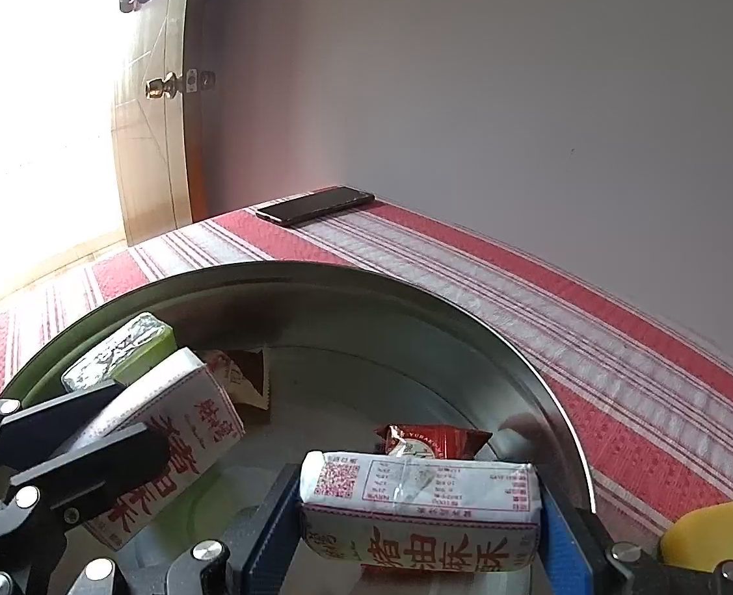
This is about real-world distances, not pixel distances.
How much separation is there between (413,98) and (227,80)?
1.728 feet

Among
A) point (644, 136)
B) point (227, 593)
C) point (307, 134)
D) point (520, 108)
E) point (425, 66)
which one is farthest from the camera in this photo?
point (307, 134)

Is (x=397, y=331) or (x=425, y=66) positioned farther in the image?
(x=425, y=66)

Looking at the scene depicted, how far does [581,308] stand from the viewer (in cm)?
32.4

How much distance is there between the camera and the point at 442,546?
8.3cm

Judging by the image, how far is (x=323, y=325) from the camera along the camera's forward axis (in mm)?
232

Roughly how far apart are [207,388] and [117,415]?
0.03 meters

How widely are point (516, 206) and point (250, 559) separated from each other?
0.44 metres

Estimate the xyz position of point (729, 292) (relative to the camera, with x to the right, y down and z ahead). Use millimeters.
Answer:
(341, -24, 266)

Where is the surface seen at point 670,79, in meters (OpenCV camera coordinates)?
(0.263, -0.220, 0.249)

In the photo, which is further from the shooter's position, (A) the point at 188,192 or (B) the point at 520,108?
(A) the point at 188,192

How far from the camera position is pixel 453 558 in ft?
0.28

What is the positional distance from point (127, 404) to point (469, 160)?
0.44 meters

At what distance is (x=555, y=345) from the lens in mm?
272

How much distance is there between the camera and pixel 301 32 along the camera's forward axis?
22.71 inches

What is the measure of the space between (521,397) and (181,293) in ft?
0.63

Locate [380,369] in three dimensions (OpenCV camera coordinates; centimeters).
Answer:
(0.8, 4.1, 22.3)

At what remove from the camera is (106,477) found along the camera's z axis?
82mm

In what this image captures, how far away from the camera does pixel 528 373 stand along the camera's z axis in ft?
0.48

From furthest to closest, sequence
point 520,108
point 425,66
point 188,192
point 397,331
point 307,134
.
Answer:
point 188,192 → point 307,134 → point 425,66 → point 520,108 → point 397,331

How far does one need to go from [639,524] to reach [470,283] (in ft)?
0.81

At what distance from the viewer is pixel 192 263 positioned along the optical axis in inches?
14.88

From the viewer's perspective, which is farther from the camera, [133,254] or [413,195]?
[413,195]
